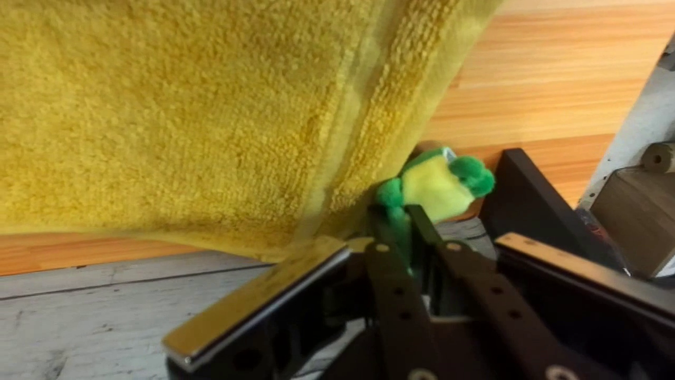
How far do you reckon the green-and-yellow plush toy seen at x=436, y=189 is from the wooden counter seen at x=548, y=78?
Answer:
about 6.5 centimeters
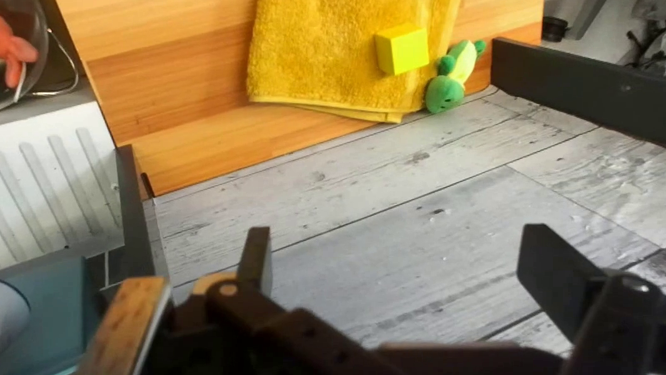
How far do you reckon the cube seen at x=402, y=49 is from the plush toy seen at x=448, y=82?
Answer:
about 6.0 centimeters
